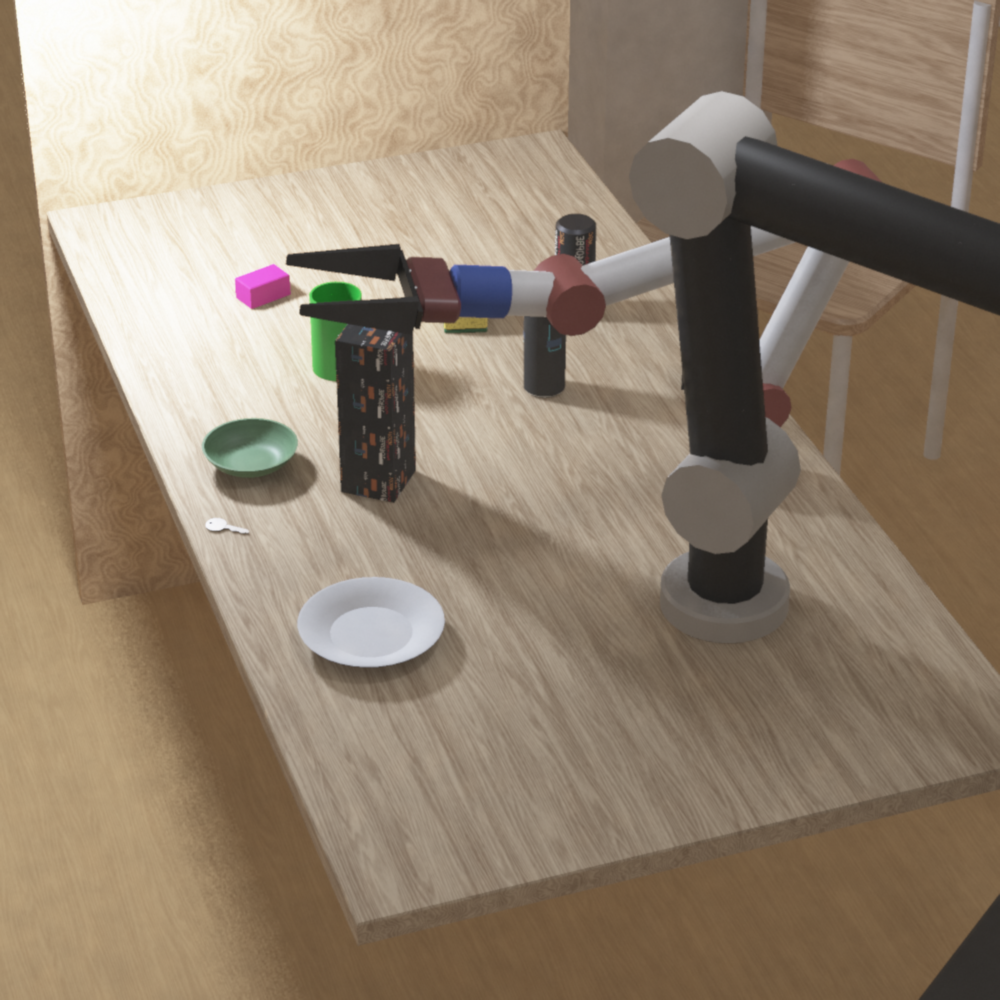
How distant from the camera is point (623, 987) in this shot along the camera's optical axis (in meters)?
3.461

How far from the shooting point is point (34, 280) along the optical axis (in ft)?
16.238

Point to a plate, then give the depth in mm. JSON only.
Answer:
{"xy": [371, 621], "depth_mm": 2961}

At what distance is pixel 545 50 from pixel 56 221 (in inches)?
29.48

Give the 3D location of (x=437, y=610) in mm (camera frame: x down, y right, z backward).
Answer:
(122, -69, -2954)

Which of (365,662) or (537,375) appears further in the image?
(537,375)

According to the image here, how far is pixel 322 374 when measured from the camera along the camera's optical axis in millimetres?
3377

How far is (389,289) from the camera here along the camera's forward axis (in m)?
3.566

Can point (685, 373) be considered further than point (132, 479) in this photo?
No

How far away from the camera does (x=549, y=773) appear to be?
275.7 cm

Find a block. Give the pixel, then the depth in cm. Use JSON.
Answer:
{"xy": [262, 286], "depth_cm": 351.3}

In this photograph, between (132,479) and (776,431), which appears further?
(132,479)

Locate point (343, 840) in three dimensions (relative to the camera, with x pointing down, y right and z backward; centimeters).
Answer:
(34.1, -15.7, -267.2)

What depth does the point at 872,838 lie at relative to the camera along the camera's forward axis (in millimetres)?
3696

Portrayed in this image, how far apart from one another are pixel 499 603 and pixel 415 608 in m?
0.097

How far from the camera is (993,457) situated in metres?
4.472

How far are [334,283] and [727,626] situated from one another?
763mm

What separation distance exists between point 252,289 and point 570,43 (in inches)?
43.84

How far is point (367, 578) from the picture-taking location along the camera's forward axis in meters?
3.001
